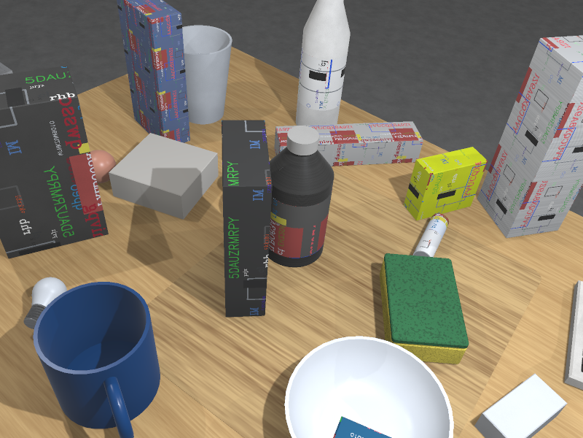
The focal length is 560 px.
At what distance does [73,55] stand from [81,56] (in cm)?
3.8

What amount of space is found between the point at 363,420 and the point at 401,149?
37.6 cm

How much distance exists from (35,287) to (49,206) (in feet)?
0.277

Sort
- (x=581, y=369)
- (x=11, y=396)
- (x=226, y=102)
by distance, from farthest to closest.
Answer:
1. (x=226, y=102)
2. (x=581, y=369)
3. (x=11, y=396)

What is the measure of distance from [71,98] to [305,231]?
25.1 cm

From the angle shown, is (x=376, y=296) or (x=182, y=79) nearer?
(x=376, y=296)

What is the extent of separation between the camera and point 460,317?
523 mm

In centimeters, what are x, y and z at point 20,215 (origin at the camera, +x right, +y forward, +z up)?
(-26.9, 55.1, 0.3)

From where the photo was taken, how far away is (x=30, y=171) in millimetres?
525

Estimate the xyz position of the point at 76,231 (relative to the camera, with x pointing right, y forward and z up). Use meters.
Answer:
(-0.229, 0.594, -0.014)

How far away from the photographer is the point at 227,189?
43.2cm

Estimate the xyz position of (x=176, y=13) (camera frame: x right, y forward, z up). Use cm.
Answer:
(-13.0, 62.8, 23.1)

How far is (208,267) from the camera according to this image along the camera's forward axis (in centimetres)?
59.0

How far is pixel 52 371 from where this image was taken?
406 mm

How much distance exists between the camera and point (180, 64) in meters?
0.670

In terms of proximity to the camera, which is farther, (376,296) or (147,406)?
(376,296)

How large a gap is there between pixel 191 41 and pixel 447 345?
0.523 meters

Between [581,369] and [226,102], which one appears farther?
[226,102]

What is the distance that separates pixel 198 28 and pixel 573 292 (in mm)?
569

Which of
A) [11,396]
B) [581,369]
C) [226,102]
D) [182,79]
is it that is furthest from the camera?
[226,102]

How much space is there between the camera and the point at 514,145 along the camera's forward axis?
617 millimetres

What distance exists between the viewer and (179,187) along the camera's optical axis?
2.046 ft

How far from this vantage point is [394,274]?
55.6 centimetres
